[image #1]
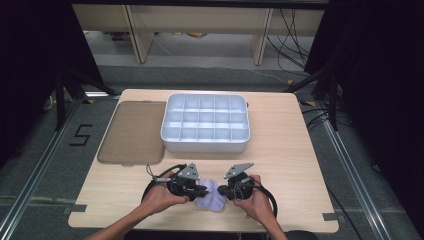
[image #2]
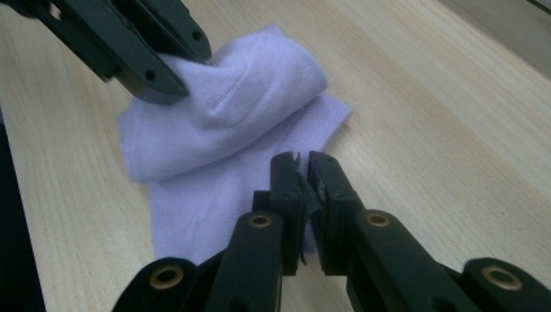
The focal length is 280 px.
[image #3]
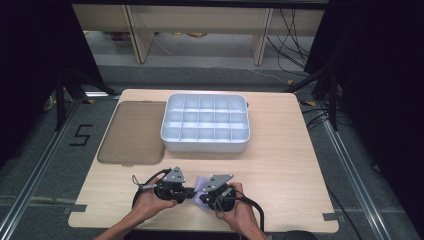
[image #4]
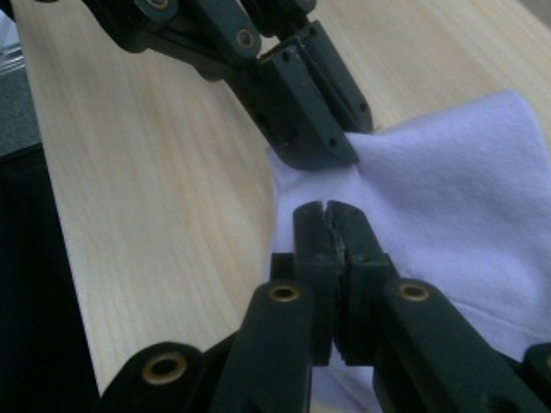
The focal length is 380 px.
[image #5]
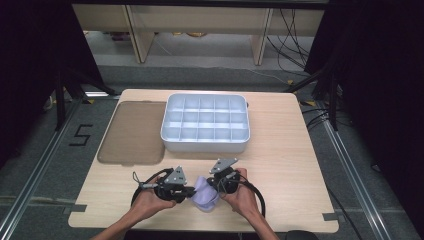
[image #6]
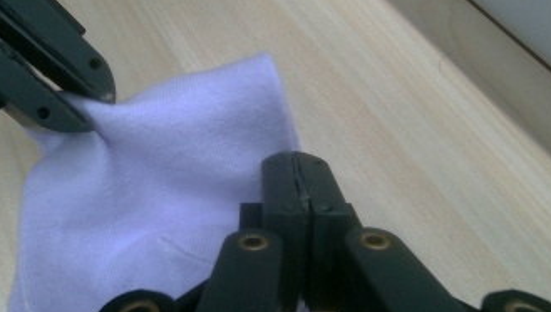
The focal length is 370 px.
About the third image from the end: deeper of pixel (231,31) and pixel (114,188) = Pixel (114,188).
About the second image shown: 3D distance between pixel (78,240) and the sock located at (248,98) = 10.3 centimeters.
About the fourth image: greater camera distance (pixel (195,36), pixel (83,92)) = Pixel (83,92).
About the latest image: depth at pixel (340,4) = 16.5 centimeters.
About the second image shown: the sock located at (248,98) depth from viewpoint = 10.1 centimeters.
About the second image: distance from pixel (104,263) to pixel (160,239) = 3.3 centimeters.
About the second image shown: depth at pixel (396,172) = 12.0 centimeters.
